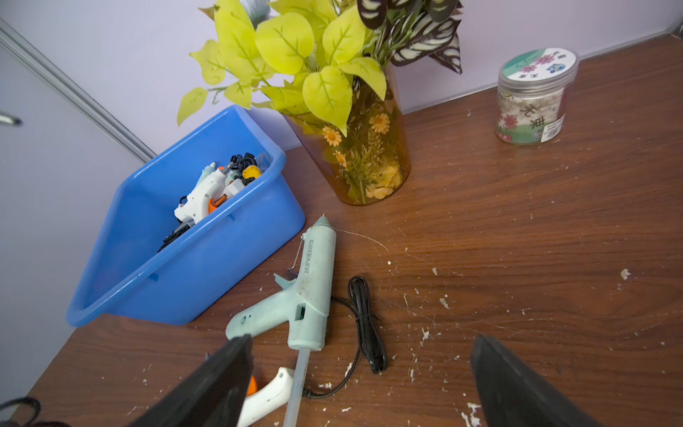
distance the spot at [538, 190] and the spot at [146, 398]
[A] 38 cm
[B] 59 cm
[B]
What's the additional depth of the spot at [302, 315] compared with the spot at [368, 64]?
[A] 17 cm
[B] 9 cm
[B]
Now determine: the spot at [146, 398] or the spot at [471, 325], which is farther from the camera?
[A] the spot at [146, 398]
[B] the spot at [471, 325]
[A]
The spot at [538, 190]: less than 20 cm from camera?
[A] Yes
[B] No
[B]
